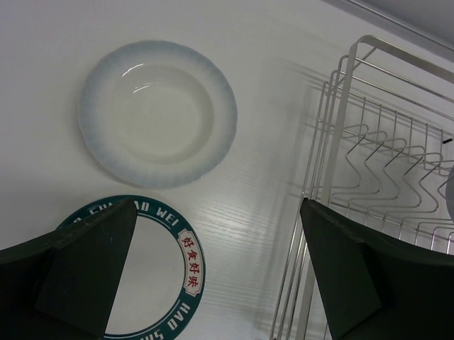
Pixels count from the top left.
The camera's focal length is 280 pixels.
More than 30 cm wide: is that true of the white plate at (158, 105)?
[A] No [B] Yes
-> [A] No
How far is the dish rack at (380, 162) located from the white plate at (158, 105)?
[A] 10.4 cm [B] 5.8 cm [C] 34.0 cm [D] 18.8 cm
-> [C] 34.0 cm
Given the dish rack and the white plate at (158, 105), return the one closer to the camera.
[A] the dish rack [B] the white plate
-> [B] the white plate
